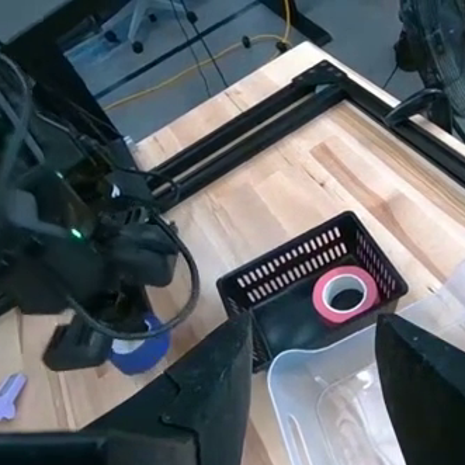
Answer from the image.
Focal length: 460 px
Euclidean distance, fingertips → the basket at pixel (266, 287), in inches?
Roughly 14.5 in
Please report the distance between the fingertips and the blue roll. In inches, please.
Roughly 15.4 in
